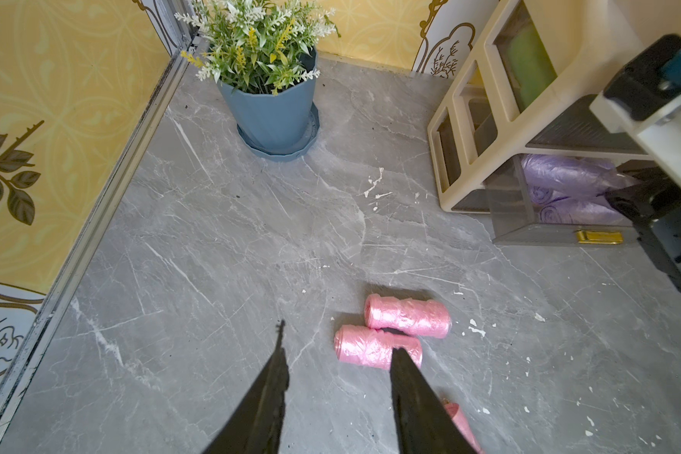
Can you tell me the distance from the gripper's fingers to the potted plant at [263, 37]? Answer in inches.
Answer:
roughly 11.4 in
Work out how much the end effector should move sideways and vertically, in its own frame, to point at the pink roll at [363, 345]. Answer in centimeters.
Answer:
right 3.1 cm, down 17.0 cm
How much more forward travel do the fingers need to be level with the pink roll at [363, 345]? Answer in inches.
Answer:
roughly 5.5 in
